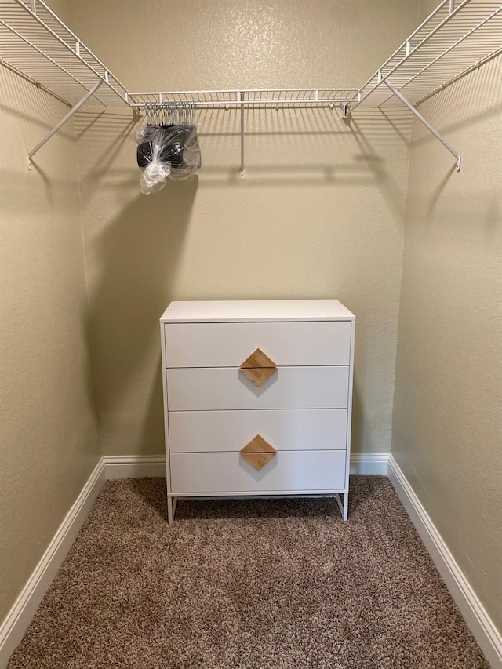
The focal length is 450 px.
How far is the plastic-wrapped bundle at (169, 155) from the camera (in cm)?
158.9
